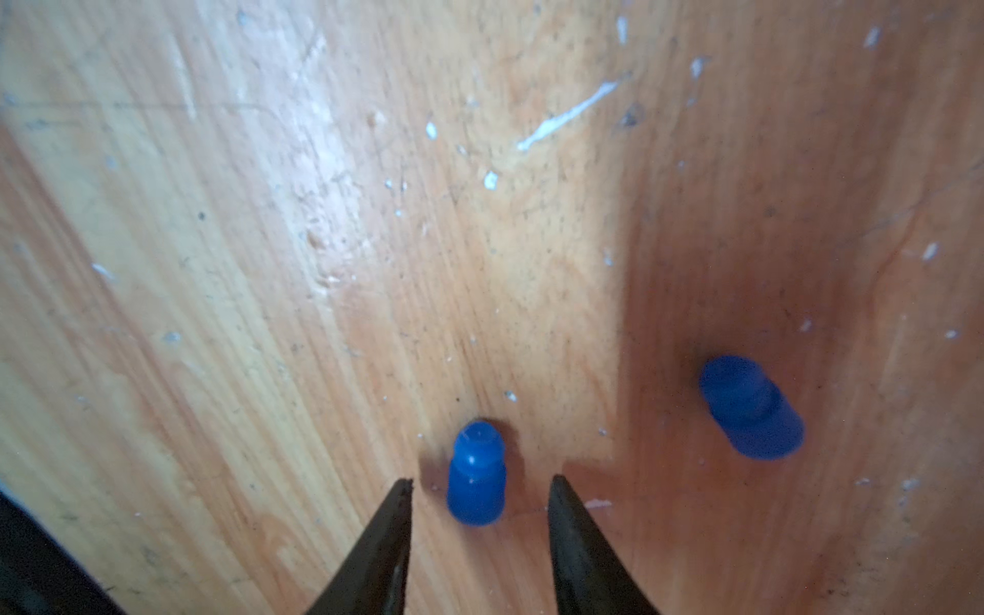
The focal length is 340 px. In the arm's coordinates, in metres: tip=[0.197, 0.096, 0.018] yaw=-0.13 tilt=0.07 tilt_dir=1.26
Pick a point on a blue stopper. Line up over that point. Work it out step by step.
Blue stopper: pixel (475, 474)
Going straight down, the gripper lands at: (483, 496)
Error right in the picture ≈ -0.003 m
Error up in the picture ≈ 0.012 m
Picture right, in the arm's axes = (cos(yaw), sin(yaw)) = (cos(-0.13), sin(-0.13)) = (0.992, -0.130)
Picture up, in the arm's axes = (-sin(yaw), cos(yaw)) = (0.130, 0.992)
Move = error right × picture right + error up × picture up = -0.003 × (0.992, -0.130) + 0.012 × (0.130, 0.992) = (-0.001, 0.012) m
Goal = tip + move = (0.197, 0.096) + (-0.001, 0.012) = (0.196, 0.108) m
Length of the move = √((-0.001)² + 0.012²) = 0.012 m
Lined up to begin with (within 0.02 m)? 0.012 < 0.02, so yes
